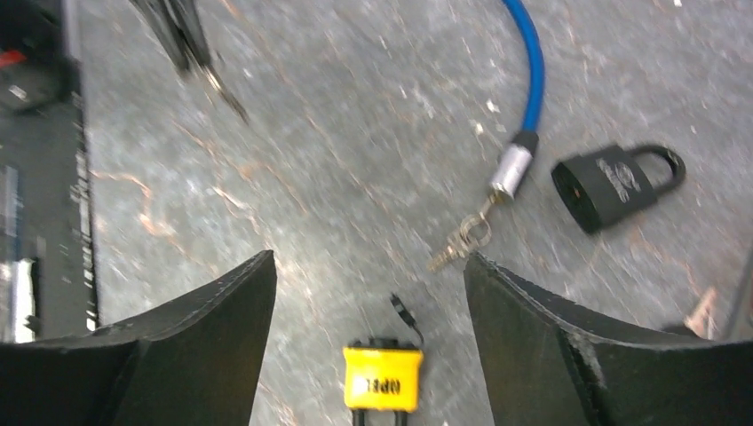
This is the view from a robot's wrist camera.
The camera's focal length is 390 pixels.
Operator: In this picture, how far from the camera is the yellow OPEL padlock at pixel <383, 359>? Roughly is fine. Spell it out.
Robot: twenty-three centimetres
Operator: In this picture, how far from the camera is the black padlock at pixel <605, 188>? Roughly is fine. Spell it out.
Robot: twenty-six centimetres
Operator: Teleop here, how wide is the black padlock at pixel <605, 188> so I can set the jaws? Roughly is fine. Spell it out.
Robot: five centimetres
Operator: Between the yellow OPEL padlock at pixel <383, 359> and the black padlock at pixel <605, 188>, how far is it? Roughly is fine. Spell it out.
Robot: nineteen centimetres
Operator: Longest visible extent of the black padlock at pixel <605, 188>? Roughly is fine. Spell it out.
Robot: nine centimetres
